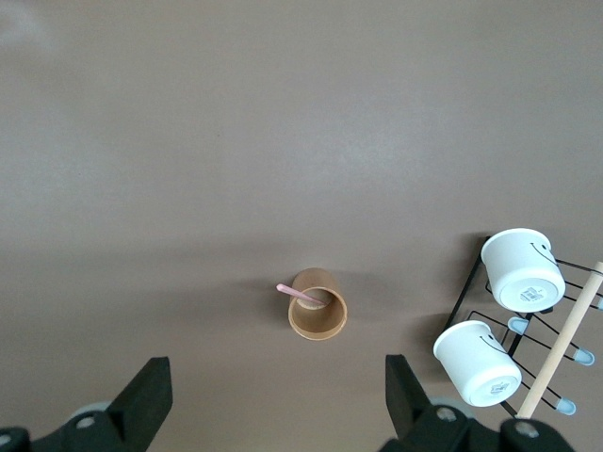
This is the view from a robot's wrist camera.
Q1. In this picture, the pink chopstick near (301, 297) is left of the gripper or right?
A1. right

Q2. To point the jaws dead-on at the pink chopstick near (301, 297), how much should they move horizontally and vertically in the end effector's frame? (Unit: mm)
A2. 11 to the right, 77 down

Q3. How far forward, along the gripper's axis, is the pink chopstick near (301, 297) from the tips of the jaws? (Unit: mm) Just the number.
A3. 338

